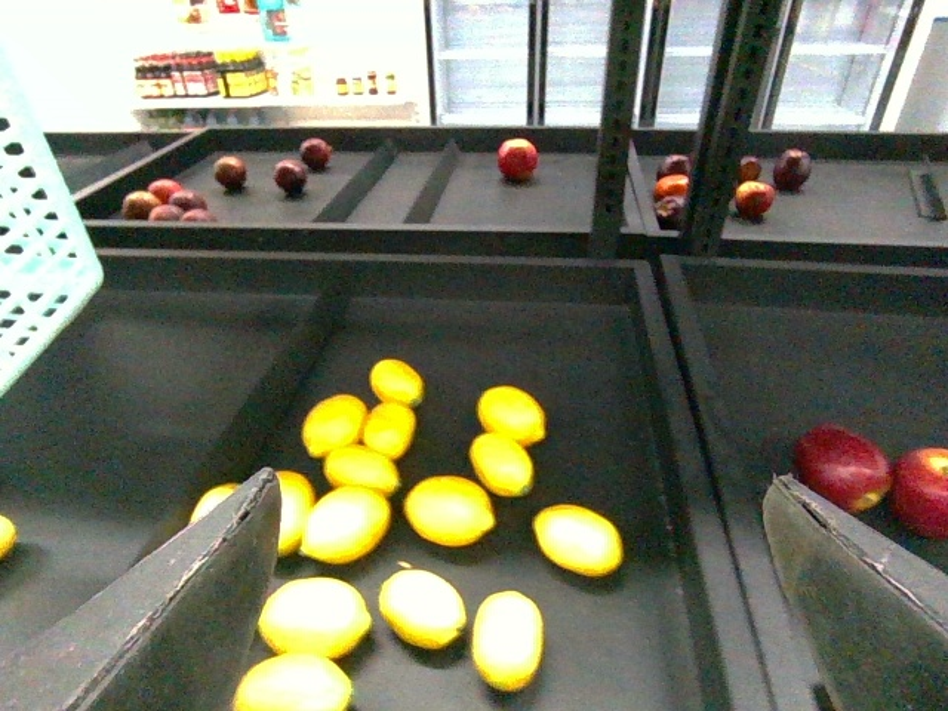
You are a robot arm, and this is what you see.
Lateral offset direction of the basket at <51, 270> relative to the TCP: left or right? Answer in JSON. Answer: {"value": "left"}
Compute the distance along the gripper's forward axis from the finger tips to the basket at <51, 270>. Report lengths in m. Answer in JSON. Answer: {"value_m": 0.308}
